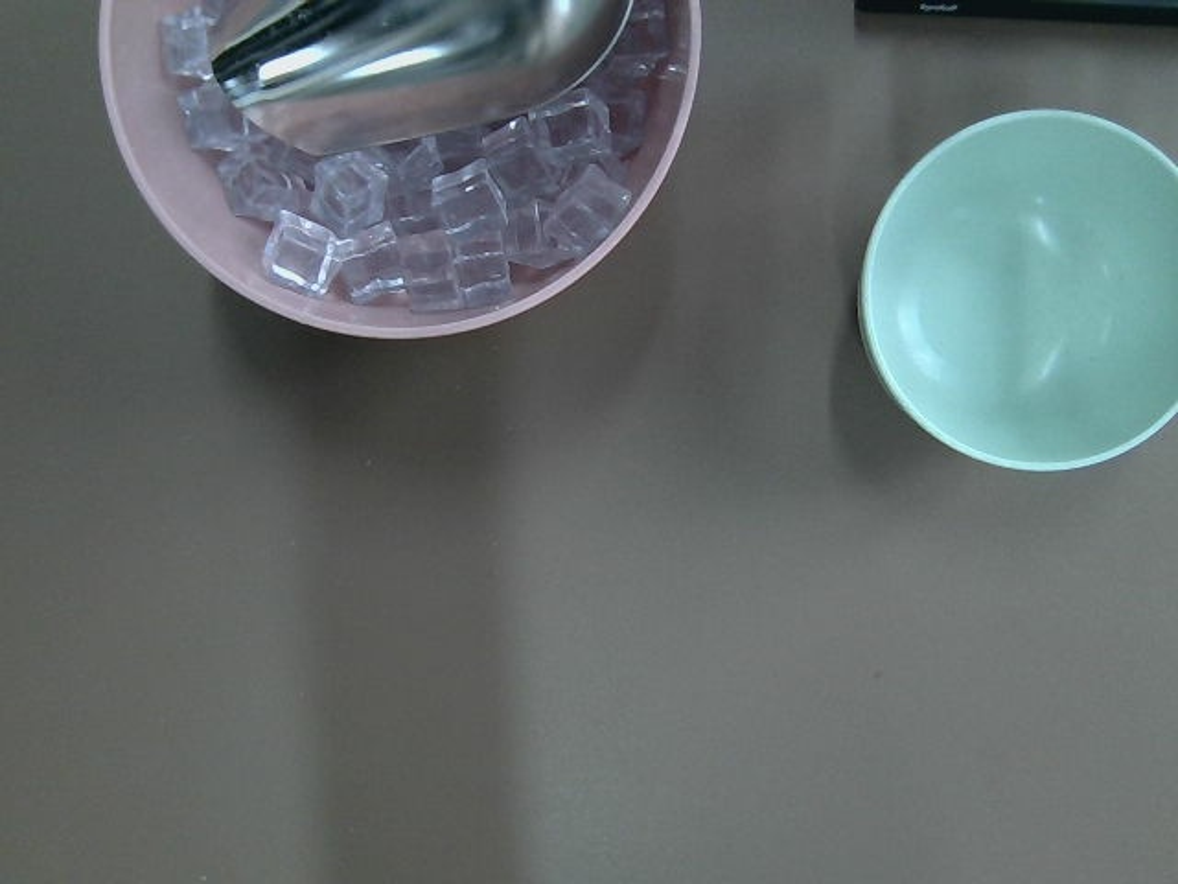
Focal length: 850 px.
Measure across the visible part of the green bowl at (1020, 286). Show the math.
True size ≈ 13.3 cm
Edge pixels: (1018, 113), (1018, 468)
Size in pixels = 468 − 113 = 355 px
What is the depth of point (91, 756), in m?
0.380
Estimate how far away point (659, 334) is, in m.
0.373
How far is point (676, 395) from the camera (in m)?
0.373
